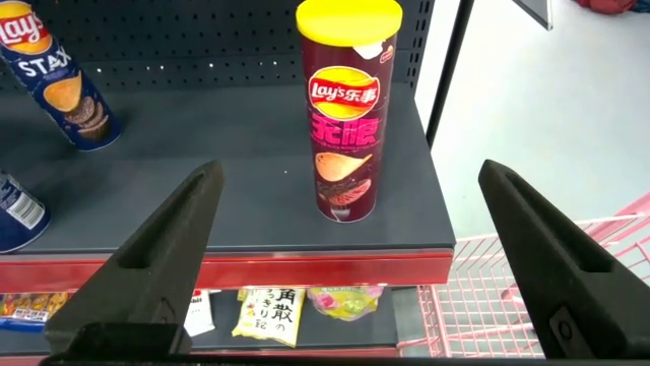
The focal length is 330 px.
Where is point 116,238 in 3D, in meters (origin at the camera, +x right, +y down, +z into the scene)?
(-0.222, 0.056, 0.355)

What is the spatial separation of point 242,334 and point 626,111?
2.32m

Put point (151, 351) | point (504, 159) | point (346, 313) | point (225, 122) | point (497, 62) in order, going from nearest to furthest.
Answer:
point (151, 351)
point (225, 122)
point (346, 313)
point (504, 159)
point (497, 62)

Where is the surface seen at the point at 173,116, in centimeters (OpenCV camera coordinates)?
(-22.4, -10.3, 49.3)

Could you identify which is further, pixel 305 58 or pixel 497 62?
pixel 497 62

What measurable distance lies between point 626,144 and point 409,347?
1624 millimetres

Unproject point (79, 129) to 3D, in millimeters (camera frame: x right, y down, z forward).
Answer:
(-310, -71, 421)

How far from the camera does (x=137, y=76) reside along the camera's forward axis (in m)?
0.52

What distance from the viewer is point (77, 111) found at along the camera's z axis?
1.329ft

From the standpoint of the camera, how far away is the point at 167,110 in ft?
1.66

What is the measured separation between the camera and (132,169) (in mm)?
424

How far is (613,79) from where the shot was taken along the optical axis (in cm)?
203.2

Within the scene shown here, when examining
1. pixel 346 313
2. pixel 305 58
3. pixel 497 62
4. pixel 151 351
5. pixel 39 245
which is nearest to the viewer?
pixel 151 351

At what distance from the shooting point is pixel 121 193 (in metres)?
0.40

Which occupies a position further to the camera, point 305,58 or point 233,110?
point 233,110

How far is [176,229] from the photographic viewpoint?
9.1 centimetres

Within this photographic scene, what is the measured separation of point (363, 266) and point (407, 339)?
95.4 cm

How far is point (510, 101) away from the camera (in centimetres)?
195.3

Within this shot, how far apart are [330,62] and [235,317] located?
2.107ft

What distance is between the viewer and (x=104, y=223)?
370mm

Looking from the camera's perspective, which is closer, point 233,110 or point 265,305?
point 233,110

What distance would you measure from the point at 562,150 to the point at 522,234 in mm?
1998

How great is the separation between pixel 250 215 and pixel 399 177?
177 mm
